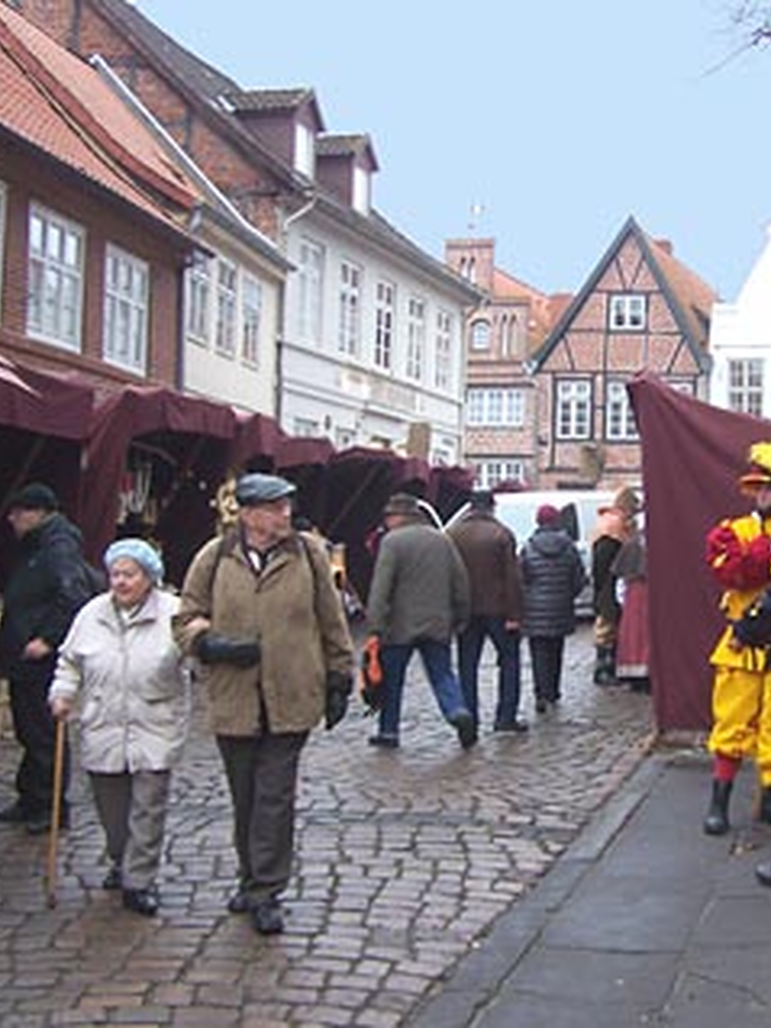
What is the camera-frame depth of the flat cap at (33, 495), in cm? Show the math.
Edge pixels: (9, 500), (59, 503)
Real size across the view: about 25.9 cm
Size in the image = sqrt((59 - 9)^2 + (503 - 500)^2) = 50 px
Focal length: about 1500 px
Distance from the camera = focal length * real size / size in the image = 1500 * 25.9 / 50 = 777.0 cm
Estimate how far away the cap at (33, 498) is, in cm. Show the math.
Edge pixels: (9, 500), (59, 503)
Real size across the view: about 25.9 cm
Size in the image = sqrt((59 - 9)^2 + (503 - 500)^2) = 50 px
Distance from the camera = focal length * real size / size in the image = 1500 * 25.9 / 50 = 777.0 cm
